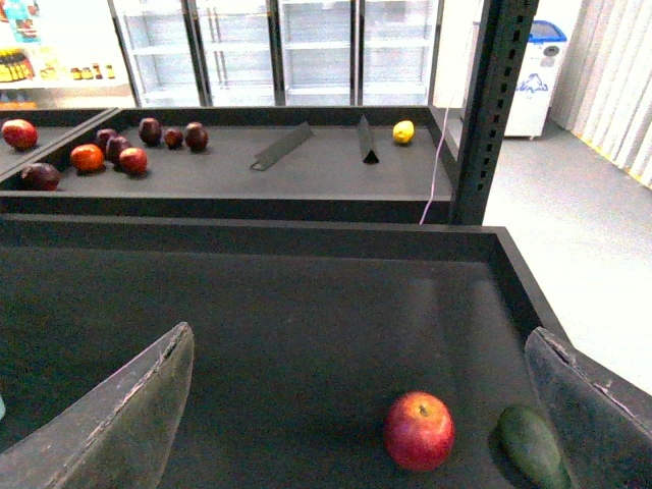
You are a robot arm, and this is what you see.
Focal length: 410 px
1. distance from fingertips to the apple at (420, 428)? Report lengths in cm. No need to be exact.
40cm.
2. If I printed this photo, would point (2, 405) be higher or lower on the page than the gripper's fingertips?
Lower.
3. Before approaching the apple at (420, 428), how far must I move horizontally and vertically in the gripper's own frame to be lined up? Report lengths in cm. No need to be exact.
Right by 10cm, down by 33cm.
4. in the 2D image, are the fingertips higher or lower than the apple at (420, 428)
Higher.
